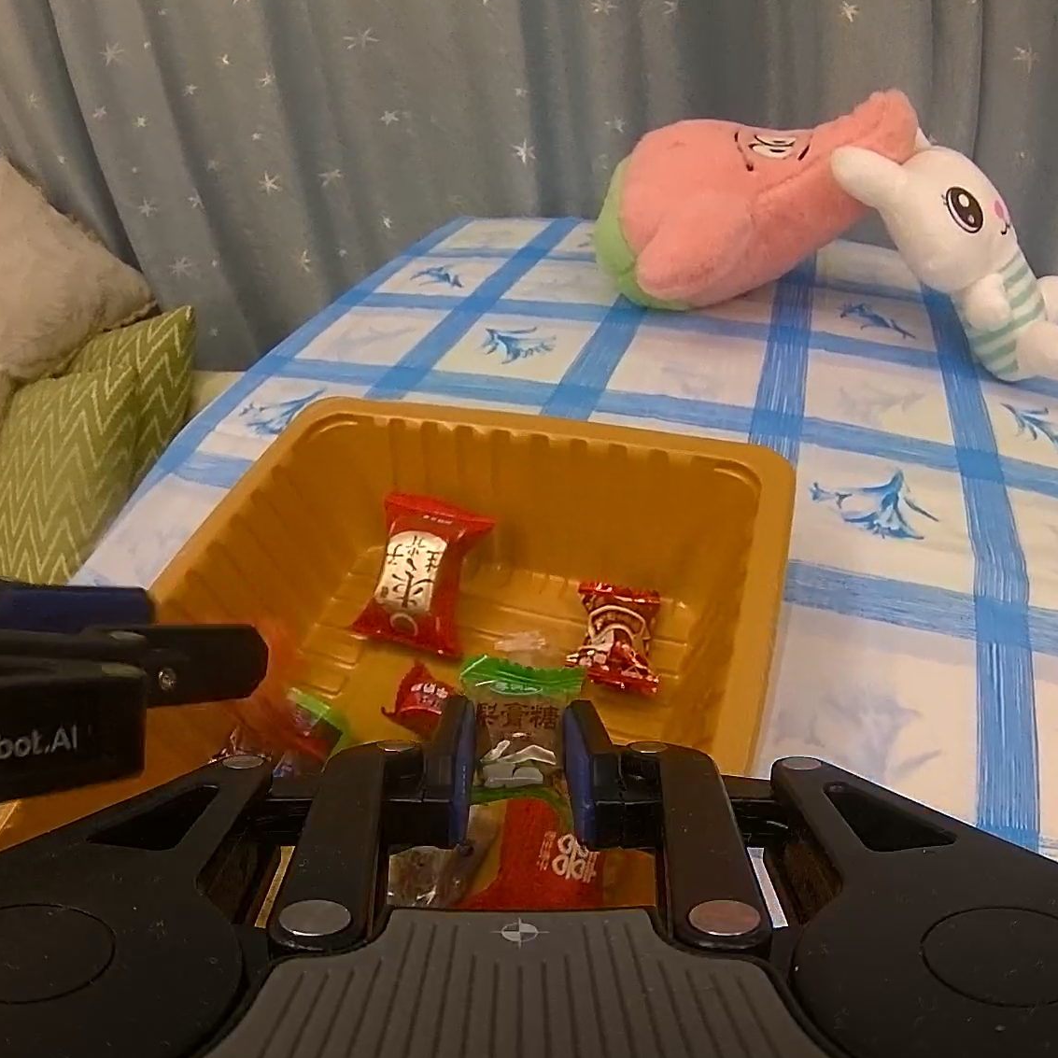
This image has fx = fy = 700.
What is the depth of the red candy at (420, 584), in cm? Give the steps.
Physical span ≈ 6.1 cm
Opposite edges: (405, 643), (442, 502)
Span in the image = √((442 - 405)² + (643 - 502)²) = 146 px
Distance from the camera = focal length × physical span / span in the image = 700 × 6.1 / 146 = 29.2 cm
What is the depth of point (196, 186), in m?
0.848
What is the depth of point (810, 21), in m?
0.455
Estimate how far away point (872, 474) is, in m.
0.325
